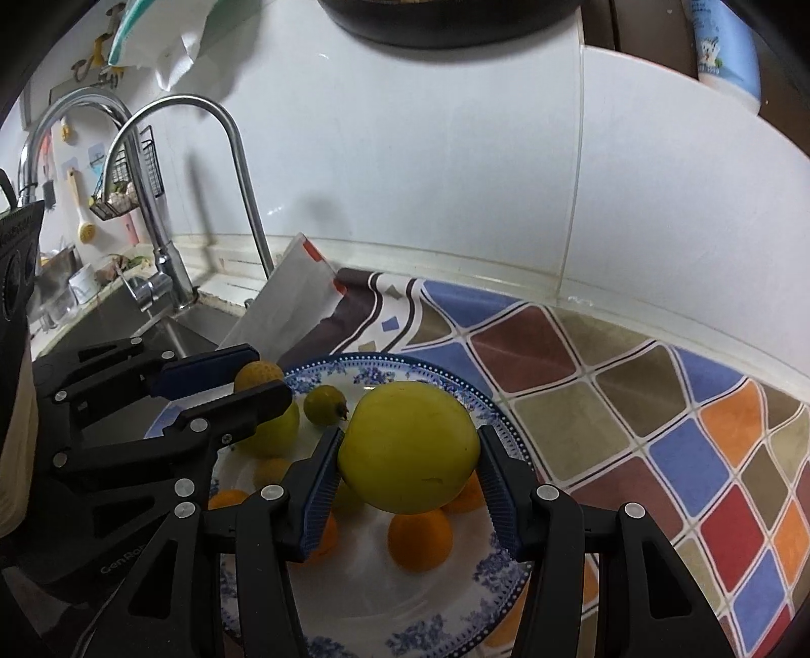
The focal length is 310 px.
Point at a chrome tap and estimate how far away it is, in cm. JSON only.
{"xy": [170, 265], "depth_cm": 35.0}
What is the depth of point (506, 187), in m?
0.202
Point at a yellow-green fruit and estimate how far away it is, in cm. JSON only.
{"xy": [409, 448], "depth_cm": 9.1}
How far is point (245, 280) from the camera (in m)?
0.396
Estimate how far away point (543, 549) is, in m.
0.057
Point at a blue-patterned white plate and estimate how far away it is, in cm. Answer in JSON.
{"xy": [358, 604], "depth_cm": 11.5}
